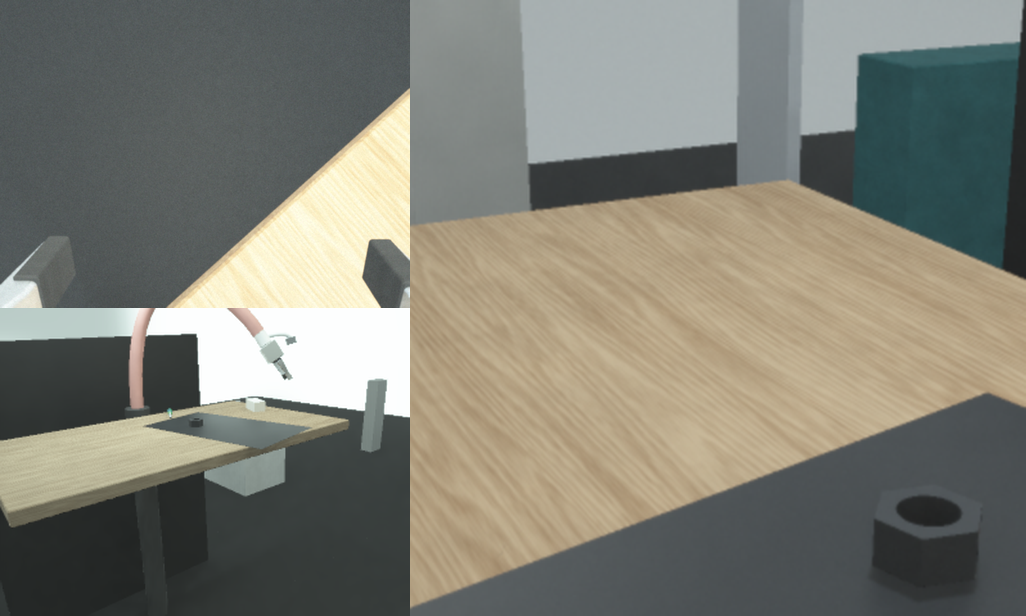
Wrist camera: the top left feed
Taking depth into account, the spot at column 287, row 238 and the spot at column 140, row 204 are 93 centimetres apart.
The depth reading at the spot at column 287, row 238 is 21 centimetres.
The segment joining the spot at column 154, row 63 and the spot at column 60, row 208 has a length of 65 centimetres.
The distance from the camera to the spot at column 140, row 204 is 109 centimetres.
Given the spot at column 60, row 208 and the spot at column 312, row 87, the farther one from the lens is the spot at column 312, row 87.
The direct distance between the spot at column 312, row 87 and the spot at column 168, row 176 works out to 68 centimetres.
